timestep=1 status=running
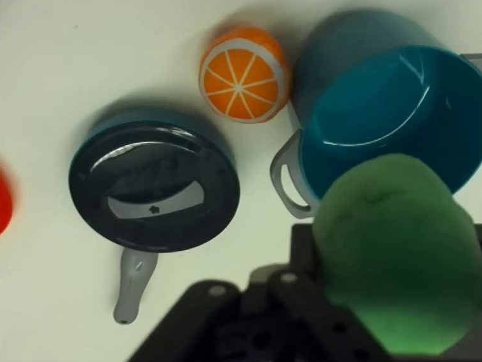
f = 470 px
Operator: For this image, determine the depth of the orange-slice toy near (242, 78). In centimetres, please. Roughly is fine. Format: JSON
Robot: {"value_cm": 26}
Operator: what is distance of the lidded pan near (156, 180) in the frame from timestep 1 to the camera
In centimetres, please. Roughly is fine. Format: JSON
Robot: {"value_cm": 31}
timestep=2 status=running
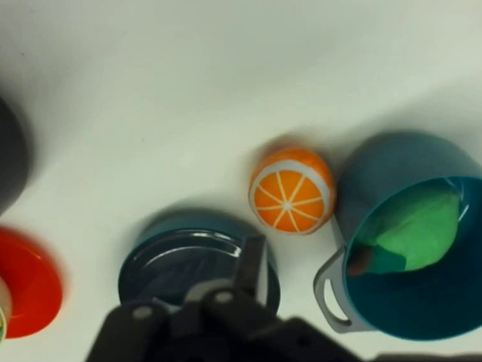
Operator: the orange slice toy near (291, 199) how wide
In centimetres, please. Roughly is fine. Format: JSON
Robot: {"value_cm": 5}
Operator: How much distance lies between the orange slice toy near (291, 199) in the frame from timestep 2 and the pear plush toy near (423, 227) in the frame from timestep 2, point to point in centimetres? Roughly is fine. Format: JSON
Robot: {"value_cm": 8}
